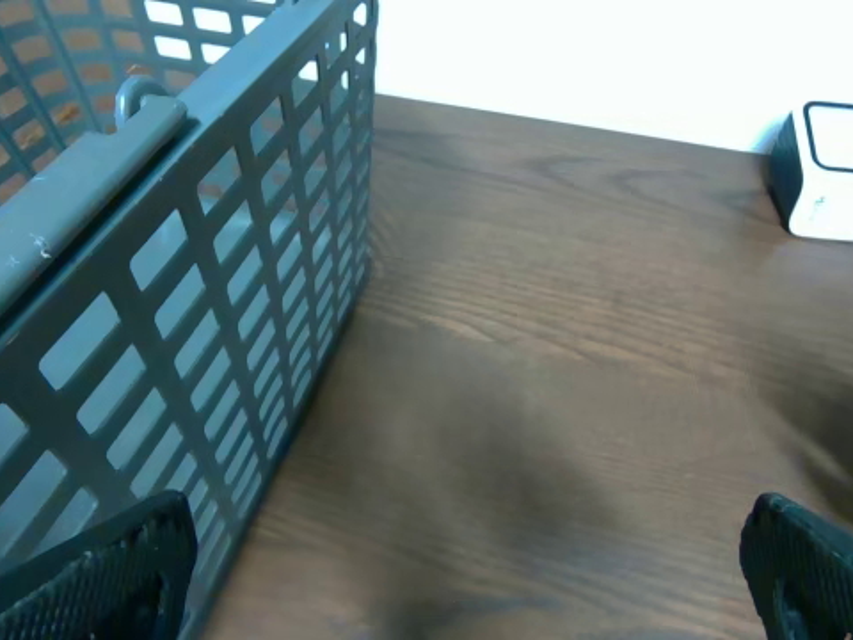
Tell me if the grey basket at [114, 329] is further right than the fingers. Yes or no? no
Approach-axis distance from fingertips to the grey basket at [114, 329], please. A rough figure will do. 7 centimetres or so.
